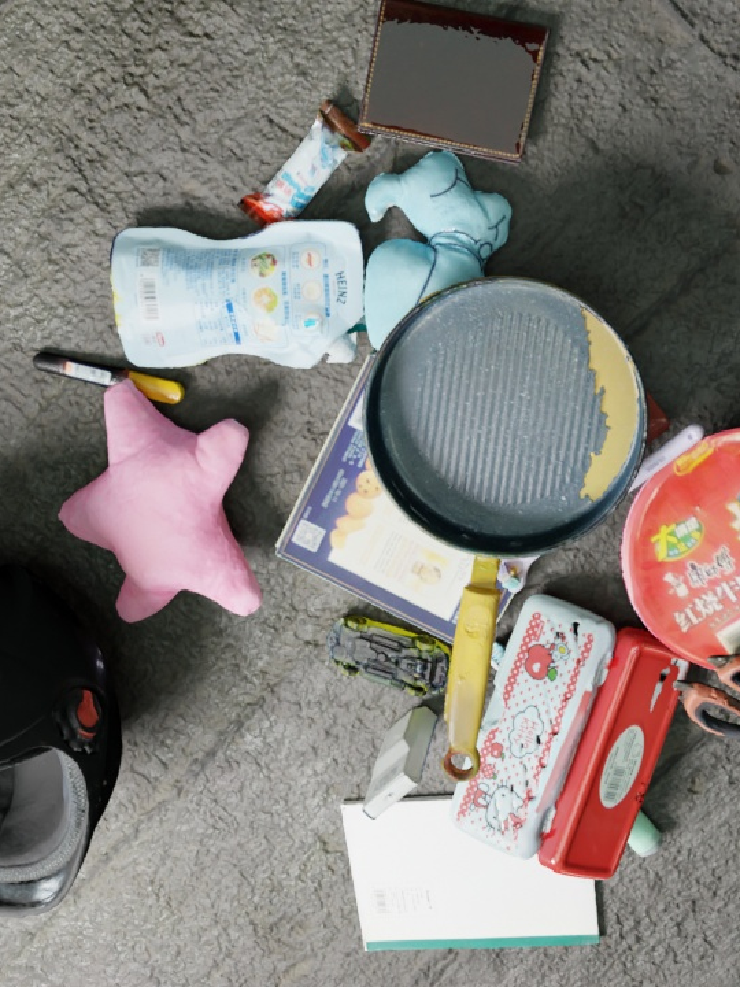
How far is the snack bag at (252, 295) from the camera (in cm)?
94.0
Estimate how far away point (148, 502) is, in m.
0.946
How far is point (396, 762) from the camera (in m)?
0.980
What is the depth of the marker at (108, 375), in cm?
98.7
